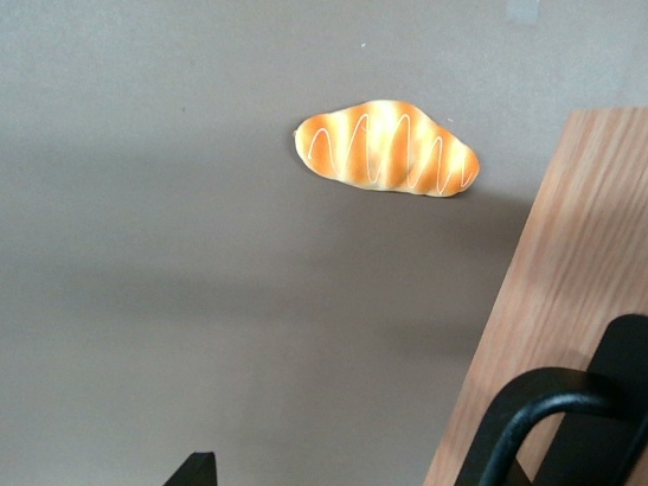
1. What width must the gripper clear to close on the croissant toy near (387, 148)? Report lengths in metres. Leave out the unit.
0.060
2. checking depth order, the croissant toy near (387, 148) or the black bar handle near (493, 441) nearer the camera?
black bar handle
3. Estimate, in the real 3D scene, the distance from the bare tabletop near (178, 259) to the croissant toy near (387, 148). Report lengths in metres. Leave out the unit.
0.185
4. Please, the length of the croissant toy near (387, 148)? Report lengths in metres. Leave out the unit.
0.132
